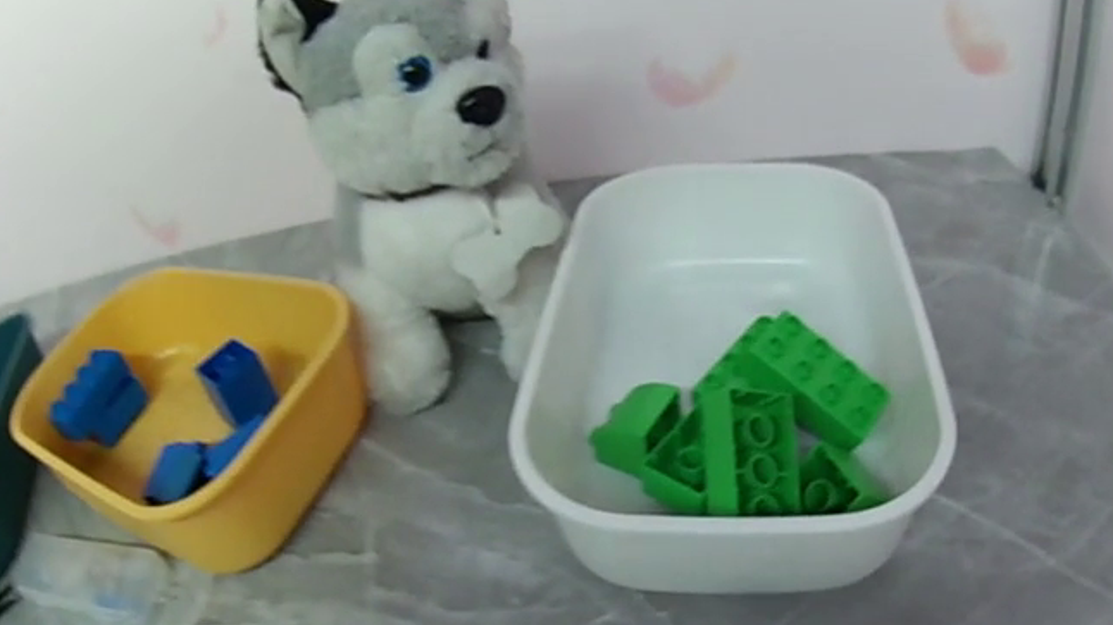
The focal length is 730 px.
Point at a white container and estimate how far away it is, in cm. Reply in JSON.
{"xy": [677, 255], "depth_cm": 42.8}
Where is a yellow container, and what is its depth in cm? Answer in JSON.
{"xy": [166, 321], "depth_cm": 40.9}
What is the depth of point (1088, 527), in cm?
27.6
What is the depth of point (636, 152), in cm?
53.6
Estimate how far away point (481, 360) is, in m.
0.40
